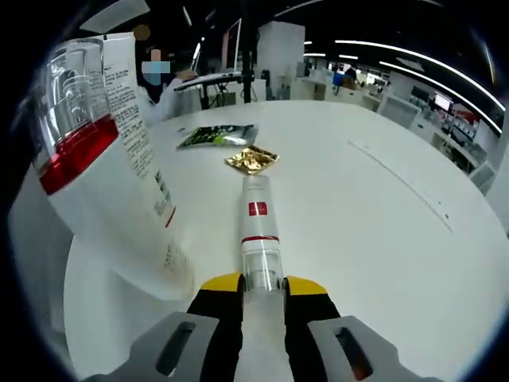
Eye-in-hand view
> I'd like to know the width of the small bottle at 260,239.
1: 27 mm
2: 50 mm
1
